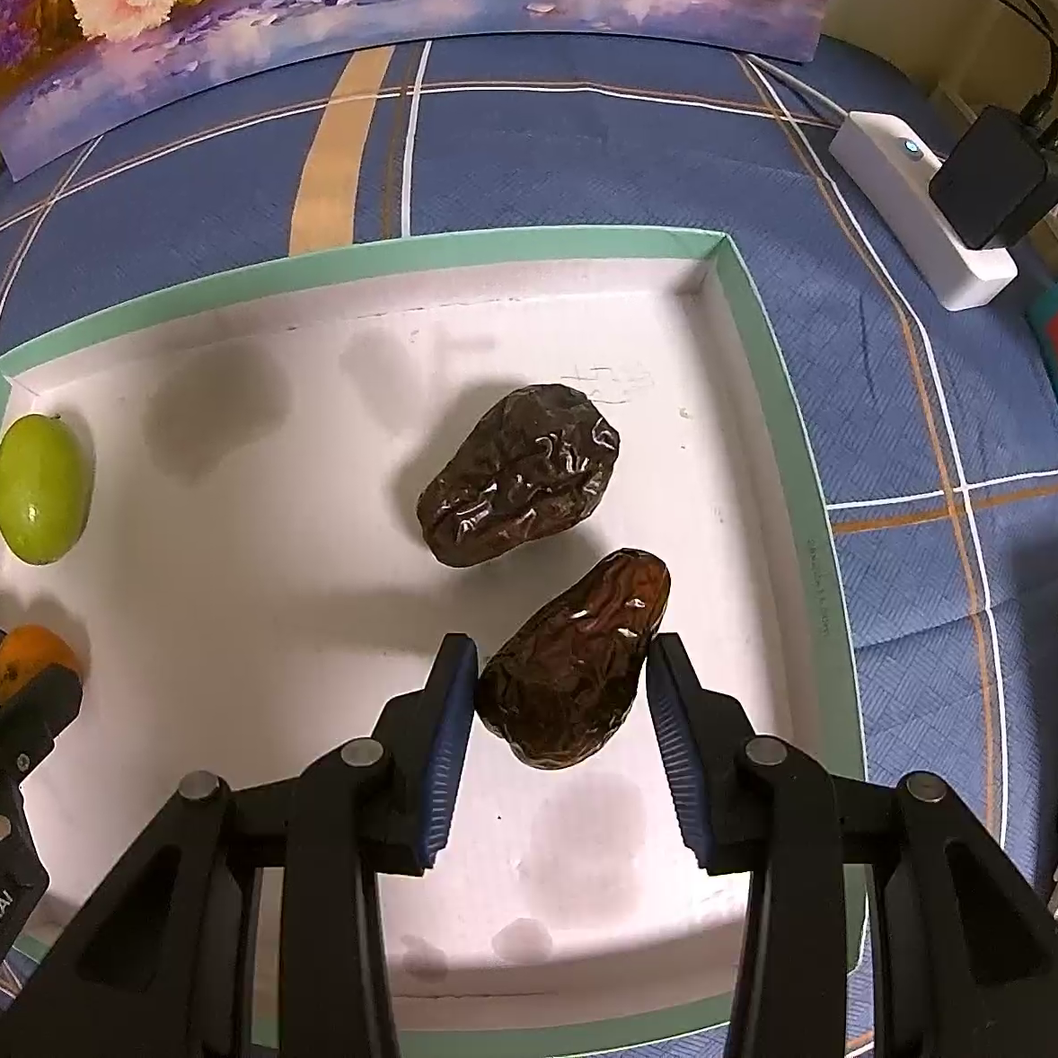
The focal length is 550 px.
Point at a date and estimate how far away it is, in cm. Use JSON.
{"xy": [573, 673], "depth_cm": 10.9}
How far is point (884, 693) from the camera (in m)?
0.149
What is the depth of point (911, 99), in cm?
27.3
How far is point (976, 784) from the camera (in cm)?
14.0
